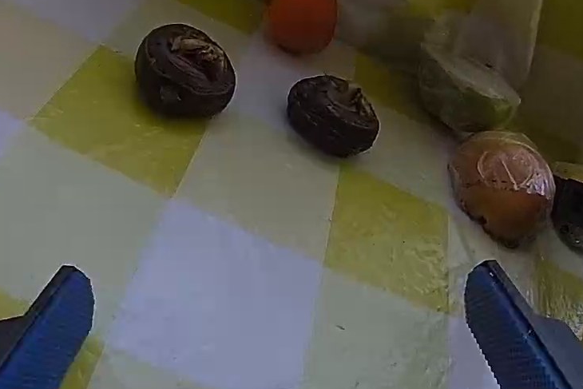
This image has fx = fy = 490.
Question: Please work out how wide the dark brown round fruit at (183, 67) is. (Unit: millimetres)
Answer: roughly 39 mm

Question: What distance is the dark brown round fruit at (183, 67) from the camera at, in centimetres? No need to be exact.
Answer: roughly 18 cm

